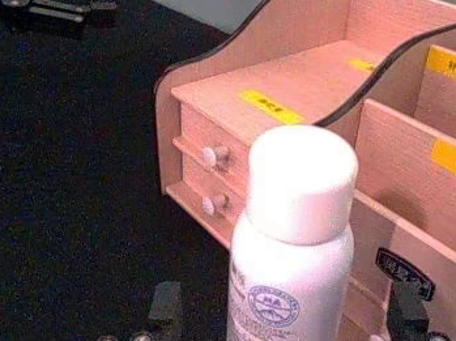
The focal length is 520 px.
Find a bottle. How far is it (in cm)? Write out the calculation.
Location: (286, 281)
Opposite edges: (229, 265), (349, 271)
Size in pixels = sqrt((349 - 229)^2 + (271 - 265)^2) = 120 px
True size ≈ 4.1 cm
Distance from the camera = focal length * true size / size in pixels = 520 * 4.1 / 120 = 17.8 cm
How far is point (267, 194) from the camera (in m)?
0.156
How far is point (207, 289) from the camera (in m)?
0.300
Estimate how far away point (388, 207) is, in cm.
30.0
